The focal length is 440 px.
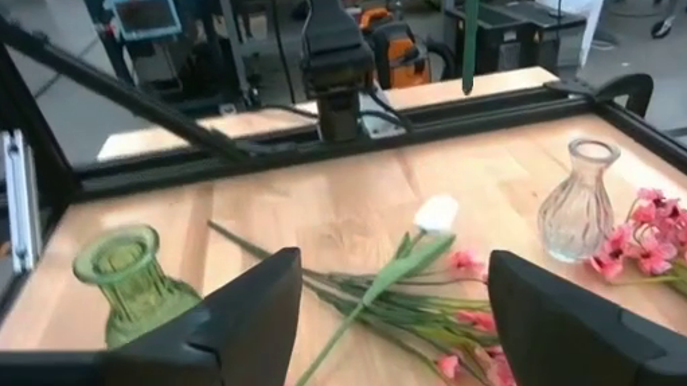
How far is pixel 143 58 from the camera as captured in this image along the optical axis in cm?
245.1

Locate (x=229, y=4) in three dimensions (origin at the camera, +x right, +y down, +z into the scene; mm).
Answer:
(-636, -1049, 2417)

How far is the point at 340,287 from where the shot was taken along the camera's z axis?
0.39 meters

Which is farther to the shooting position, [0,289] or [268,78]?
[268,78]

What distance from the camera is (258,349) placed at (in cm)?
7.3

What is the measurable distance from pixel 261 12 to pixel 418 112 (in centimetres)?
280.8

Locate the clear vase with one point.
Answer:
(576,203)

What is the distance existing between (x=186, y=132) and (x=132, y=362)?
52.2 centimetres

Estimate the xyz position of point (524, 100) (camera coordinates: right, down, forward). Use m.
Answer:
(0.267, -0.136, 0.626)

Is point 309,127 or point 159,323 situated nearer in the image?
point 159,323

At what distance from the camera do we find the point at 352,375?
0.33 metres

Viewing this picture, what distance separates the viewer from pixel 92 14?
2215mm

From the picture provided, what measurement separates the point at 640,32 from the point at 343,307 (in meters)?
3.75

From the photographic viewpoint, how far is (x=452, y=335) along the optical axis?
0.31 metres

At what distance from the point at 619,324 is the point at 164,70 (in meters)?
2.78

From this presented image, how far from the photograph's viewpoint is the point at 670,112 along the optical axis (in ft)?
7.19

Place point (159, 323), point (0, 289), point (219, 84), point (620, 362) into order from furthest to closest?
point (219, 84)
point (0, 289)
point (159, 323)
point (620, 362)

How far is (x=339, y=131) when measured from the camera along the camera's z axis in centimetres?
56.1
